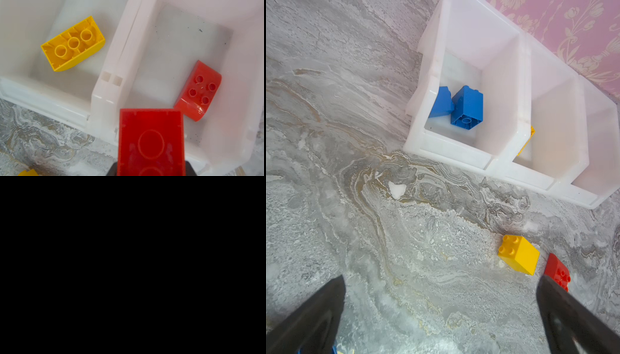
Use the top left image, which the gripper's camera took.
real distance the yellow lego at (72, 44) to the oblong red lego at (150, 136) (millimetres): 157
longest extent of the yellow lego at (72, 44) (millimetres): 64
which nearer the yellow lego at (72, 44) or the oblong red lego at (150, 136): oblong red lego
